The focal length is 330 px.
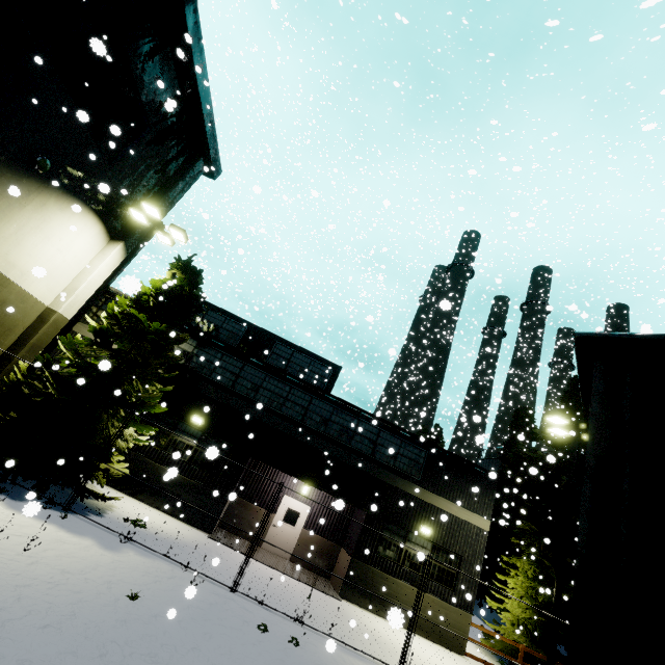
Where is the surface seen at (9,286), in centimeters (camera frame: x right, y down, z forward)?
(-1077, -154, 1110)

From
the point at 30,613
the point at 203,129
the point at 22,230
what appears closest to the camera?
the point at 30,613

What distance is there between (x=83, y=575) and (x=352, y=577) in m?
11.2

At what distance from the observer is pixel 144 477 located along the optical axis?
14.4 m

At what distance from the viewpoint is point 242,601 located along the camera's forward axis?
930cm

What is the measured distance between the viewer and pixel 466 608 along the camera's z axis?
48.8 feet

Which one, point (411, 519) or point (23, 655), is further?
point (411, 519)

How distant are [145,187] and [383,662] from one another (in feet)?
64.1

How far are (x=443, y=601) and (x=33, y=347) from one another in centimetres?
1989

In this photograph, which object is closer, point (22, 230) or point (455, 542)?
point (22, 230)

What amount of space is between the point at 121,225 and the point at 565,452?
32.7m

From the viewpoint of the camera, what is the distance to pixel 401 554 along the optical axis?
1531cm

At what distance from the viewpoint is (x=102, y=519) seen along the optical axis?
406 inches

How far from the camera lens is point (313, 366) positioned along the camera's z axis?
68.7ft

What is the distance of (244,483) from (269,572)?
15.1ft

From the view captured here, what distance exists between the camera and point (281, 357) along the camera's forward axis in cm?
2075

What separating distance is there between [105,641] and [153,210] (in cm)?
1280

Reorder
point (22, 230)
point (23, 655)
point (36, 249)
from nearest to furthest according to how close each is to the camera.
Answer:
point (23, 655) < point (22, 230) < point (36, 249)

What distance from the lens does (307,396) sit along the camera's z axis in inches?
675

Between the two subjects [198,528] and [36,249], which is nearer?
[36,249]

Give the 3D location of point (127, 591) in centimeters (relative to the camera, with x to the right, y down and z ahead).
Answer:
(-436, 551, 707)

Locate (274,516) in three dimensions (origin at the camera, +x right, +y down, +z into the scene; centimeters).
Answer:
(-288, 920, 1658)

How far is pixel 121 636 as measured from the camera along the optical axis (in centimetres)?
566
